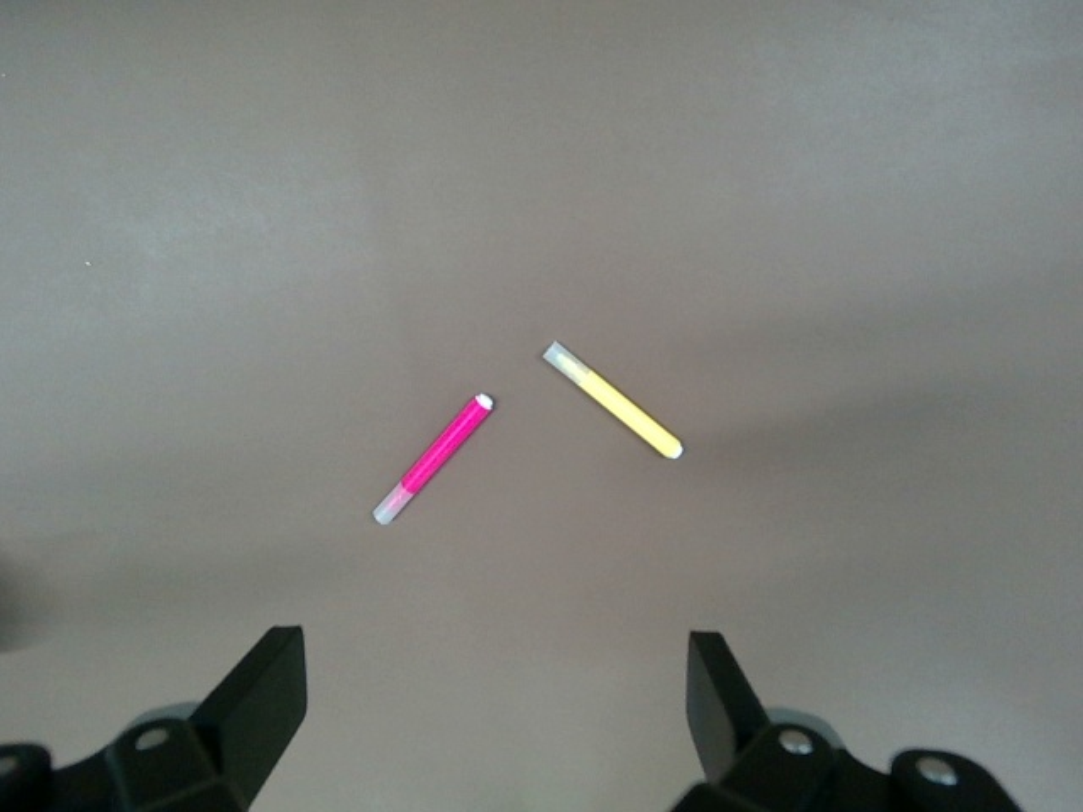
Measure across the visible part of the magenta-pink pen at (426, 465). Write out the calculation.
Physical span ≈ 14.1 cm
Edges: (377, 521), (489, 396)
Apparent span = √((489 − 377)² + (521 − 396)²) = 168 px
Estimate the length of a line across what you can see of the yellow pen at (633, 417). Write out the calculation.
Physical span ≈ 13.3 cm
Edges: (549, 349), (679, 454)
Apparent span = √((679 − 549)² + (454 − 349)²) = 167 px
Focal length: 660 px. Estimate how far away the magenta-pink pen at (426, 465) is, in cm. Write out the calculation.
Depth = focal length × physical span ÷ apparent span = 660 × 14.1 ÷ 168 = 55.4 cm
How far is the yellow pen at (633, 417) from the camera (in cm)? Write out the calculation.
Depth = focal length × physical span ÷ apparent span = 660 × 13.3 ÷ 167 = 52.6 cm
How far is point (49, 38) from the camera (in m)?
0.451
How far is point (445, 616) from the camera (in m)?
0.561
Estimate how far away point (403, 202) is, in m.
0.480
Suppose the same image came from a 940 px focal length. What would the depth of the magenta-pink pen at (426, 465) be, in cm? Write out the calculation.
Depth = focal length × physical span ÷ apparent span = 940 × 14.1 ÷ 168 = 78.9 cm
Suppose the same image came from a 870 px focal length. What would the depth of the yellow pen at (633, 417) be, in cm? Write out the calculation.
Depth = focal length × physical span ÷ apparent span = 870 × 13.3 ÷ 167 = 69.3 cm
